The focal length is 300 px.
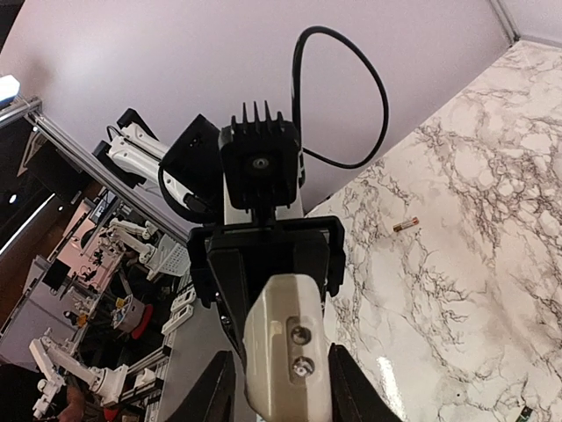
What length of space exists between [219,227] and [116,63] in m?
0.591

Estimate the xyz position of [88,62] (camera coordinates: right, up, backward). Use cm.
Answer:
(-43.0, 33.7, -55.4)

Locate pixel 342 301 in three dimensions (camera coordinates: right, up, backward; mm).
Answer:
(108, -146, -453)

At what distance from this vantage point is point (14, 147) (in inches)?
114.20

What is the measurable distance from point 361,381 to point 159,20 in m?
0.673

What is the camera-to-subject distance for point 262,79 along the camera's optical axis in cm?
59.1

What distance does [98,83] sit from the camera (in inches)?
22.95

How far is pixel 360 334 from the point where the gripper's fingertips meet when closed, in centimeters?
33.9

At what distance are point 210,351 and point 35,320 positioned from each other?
10.389 feet

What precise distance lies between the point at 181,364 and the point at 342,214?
54.3 cm

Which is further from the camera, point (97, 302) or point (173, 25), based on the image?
point (97, 302)

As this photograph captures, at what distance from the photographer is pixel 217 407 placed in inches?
2.57

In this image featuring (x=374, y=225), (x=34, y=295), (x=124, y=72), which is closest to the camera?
(x=374, y=225)

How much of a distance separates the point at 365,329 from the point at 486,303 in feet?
0.559

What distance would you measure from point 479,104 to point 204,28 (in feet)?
1.858

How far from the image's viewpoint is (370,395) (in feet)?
0.207

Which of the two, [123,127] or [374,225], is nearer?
[123,127]

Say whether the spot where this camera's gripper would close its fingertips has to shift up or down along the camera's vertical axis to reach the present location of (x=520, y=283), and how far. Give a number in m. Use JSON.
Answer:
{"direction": "down", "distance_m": 0.032}

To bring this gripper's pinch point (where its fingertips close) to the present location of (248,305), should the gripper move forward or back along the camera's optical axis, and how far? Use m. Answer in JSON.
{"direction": "forward", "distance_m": 0.054}

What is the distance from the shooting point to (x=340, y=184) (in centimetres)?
71.1

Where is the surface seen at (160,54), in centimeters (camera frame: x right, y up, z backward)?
(-24.1, 32.7, -55.4)

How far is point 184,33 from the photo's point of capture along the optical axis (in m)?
0.531

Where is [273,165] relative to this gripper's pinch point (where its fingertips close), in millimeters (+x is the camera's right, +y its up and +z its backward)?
(-3, 72, -50)

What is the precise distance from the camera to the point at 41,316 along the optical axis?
2.518 meters

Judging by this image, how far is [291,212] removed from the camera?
22.2 centimetres

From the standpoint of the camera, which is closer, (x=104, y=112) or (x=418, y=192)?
(x=418, y=192)

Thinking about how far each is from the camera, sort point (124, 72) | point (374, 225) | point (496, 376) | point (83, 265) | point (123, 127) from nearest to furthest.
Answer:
point (496, 376) < point (123, 127) < point (374, 225) < point (124, 72) < point (83, 265)
